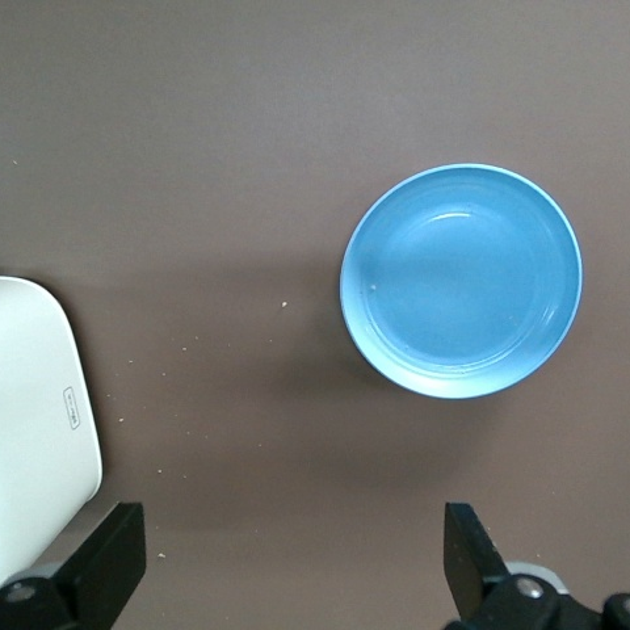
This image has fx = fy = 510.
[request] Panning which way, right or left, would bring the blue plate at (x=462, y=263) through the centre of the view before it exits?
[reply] Right.
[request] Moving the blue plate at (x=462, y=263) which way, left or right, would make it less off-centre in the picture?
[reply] Left.
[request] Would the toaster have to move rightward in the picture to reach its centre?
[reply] Yes.
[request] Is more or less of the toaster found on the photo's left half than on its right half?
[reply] More.
